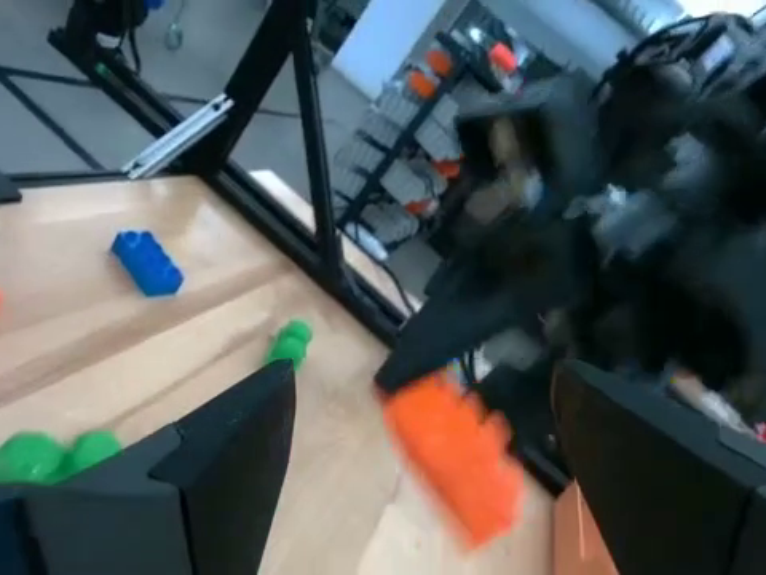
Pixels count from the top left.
Quick one: tapping the blue block seen at column 144, row 261 to move it nearer the orange block seen at column 454, row 438. right or left side, as seen in the image?
Answer:
Left.
If the green block seen at column 24, row 462 got shoved away from the orange block seen at column 454, row 438, would it move to the right from the camera's view?
Answer:
No.
With one ping from a sonar on the camera, would it pick up the echo off the blue block seen at column 144, row 261 after the one off the orange block seen at column 454, row 438?
Answer:
Yes.
Suppose a cable pulls the blue block seen at column 144, row 261 and the green block seen at column 24, row 462 toward the lens at the same speed. Does the blue block seen at column 144, row 261 arrive first?
Answer:
No.
If a portrait-mode effect kept the foreground crisp and blurred the background, which of the green block seen at column 24, row 462 or the orange block seen at column 454, row 438 would end up blurrier?
Answer:
The green block.
A horizontal line sweeps up the photo from the bottom edge. Which of the blue block seen at column 144, row 261 or the orange block seen at column 454, row 438 does it touch first?
Answer:
The orange block.
